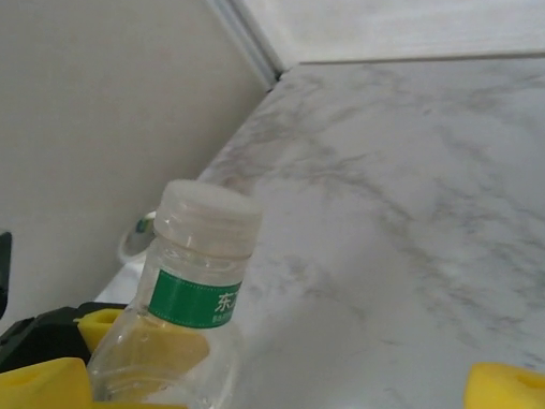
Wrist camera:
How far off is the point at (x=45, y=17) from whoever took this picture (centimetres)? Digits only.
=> 60
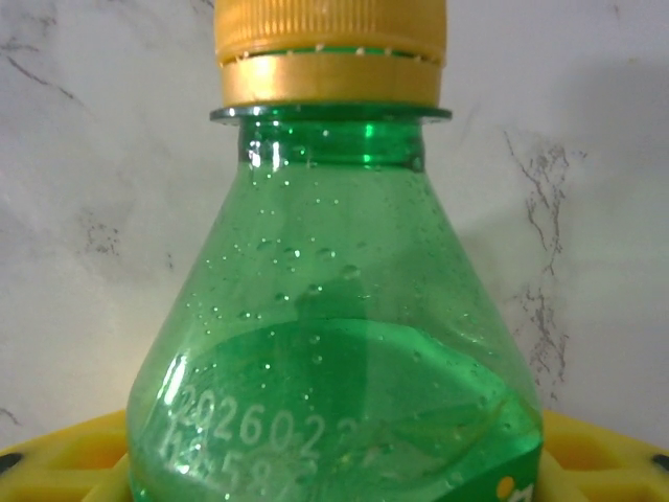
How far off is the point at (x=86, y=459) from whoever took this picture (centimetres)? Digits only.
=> 7
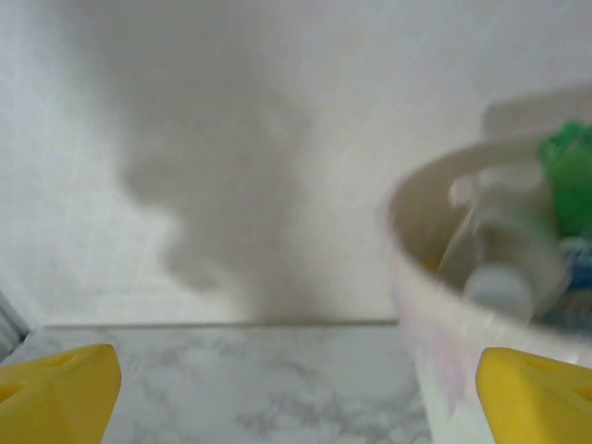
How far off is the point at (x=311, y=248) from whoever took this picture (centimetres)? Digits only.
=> 53
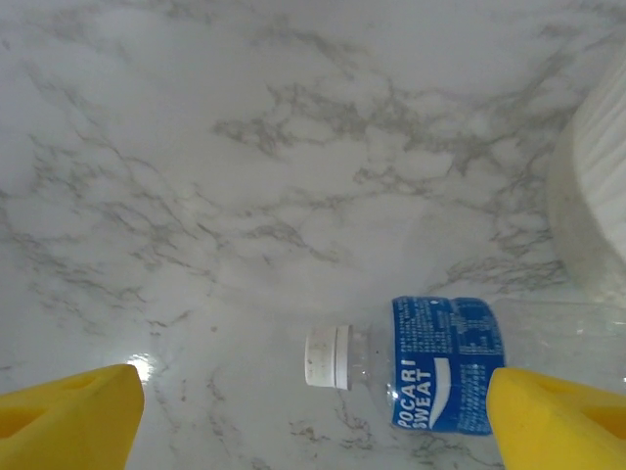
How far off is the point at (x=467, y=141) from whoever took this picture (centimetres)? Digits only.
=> 26
